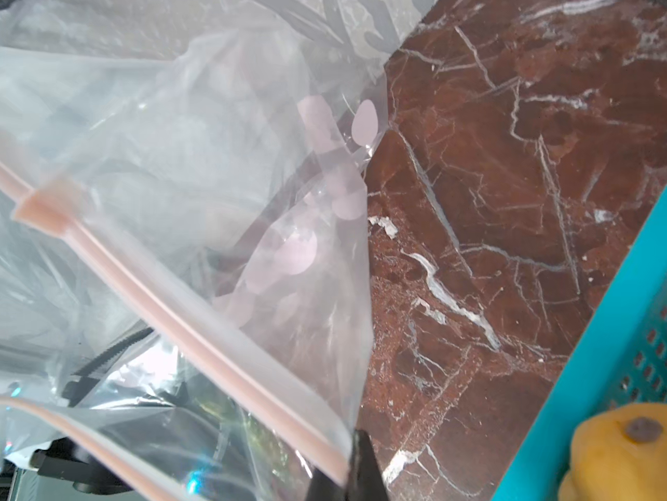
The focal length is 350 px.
Q: How much farther from the camera is point (634, 87) than point (629, 290)? Tell me briefly.
A: Relative to point (629, 290), point (634, 87) is further back by 13.7 cm.
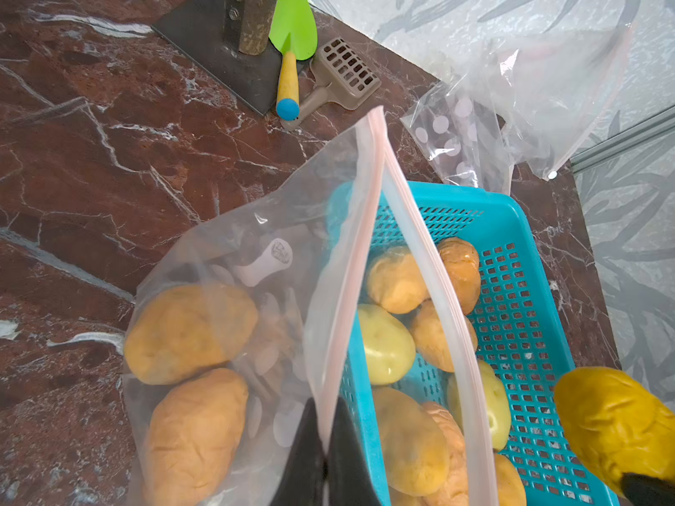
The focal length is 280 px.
Q: How much farther from the camera is point (612, 97) than point (403, 405)? Tell me briefly.
A: Relative to point (403, 405), point (612, 97) is further back by 27.8 cm.
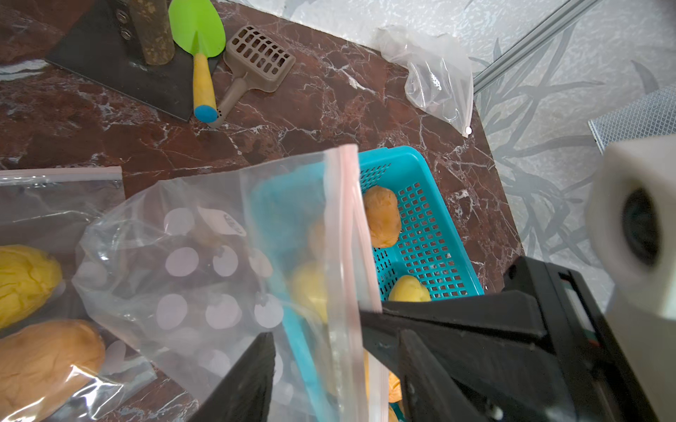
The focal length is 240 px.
Q: How much farther from the camera is point (164, 85) than point (449, 354)? Tell me briefly.
A: Relative to point (449, 354), point (164, 85) is further back by 21.1 cm.
